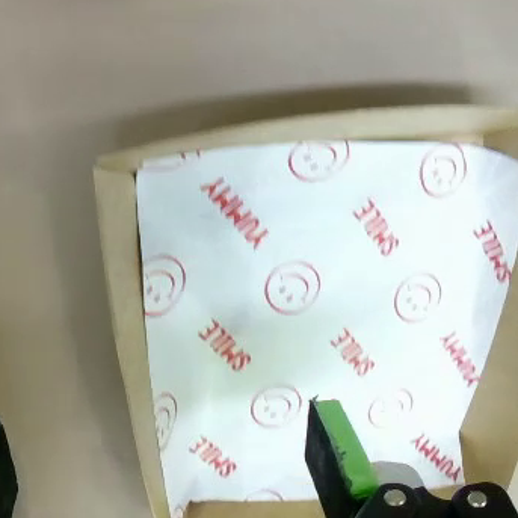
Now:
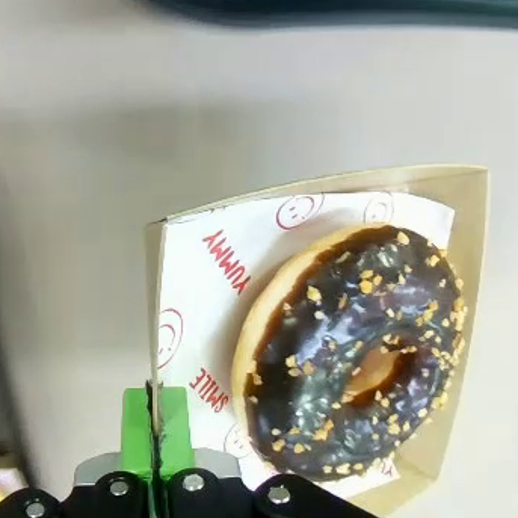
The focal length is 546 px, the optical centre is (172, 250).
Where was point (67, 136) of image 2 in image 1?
[29, 166]
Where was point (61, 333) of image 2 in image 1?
[47, 491]
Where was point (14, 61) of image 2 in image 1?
out of view
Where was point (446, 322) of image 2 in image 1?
moved
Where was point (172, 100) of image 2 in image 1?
[243, 87]
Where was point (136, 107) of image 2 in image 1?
[168, 103]
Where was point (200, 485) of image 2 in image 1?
on the gripper
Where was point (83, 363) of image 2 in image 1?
out of view
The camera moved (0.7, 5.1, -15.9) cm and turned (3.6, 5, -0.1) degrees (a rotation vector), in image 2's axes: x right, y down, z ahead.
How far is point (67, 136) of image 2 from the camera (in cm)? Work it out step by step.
In image 1: (29, 166)
Lens distortion: small
With the camera's turn undone = (29, 166) rotated by (-3.6, -5, 0.1) degrees = (-22, 199)
Shift in x = -22 - 67 = -89 px
Pixels from centre = -22 - 172 = -194 px
Depth = (focal length * move right - pixels from centre * move ahead) / shift = (546 * 0.7 - (-194) * (-15.9)) / (-89) = (382.2 - 3084.6) / (-89) = -2702.4 / (-89) = 30.4 cm
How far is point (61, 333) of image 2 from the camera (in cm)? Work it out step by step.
In image 1: (47, 491)
Lens distortion: too large to triangulate
Depth: about 33.9 cm
